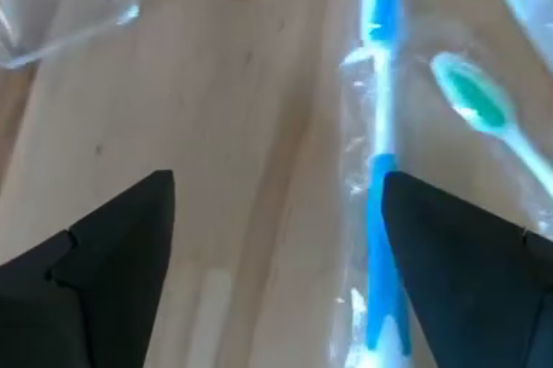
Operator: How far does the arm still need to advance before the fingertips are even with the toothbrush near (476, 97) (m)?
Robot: 0.040 meters
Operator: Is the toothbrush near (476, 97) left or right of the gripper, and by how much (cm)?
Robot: right 6.5 centimeters
